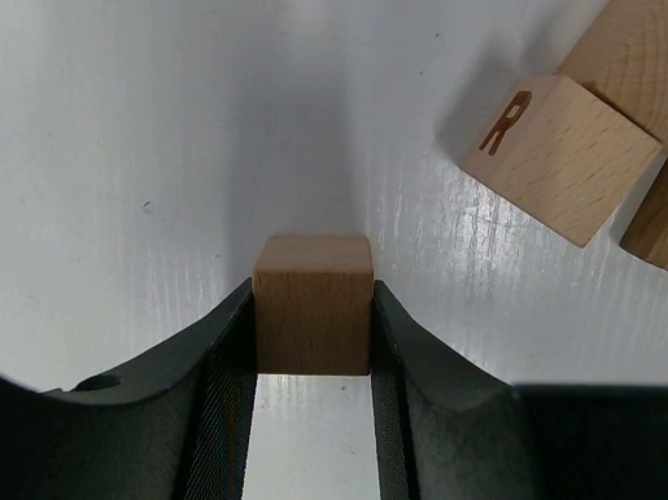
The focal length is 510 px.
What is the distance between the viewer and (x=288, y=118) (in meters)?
0.143

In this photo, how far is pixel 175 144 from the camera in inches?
5.76

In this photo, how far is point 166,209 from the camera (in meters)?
0.152

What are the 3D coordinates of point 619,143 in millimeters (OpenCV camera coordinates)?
(65, -25, 114)

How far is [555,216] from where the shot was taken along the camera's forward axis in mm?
120

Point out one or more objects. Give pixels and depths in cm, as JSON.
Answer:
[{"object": "plain tan cube", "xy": [310, 318], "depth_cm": 13.1}]

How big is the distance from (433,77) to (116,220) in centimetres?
10.3

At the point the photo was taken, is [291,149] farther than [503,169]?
Yes

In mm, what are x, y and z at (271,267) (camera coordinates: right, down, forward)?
(-16, 4, 129)

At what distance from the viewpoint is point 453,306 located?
0.159 metres

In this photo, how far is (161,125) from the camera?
0.145m

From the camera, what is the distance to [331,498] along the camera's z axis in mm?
183

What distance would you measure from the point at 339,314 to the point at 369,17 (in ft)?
0.261

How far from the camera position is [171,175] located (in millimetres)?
149

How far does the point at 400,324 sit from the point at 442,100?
0.068 metres

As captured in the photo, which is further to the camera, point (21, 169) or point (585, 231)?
point (21, 169)

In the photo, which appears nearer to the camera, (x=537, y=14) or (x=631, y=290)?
(x=537, y=14)

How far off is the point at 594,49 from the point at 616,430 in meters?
0.116
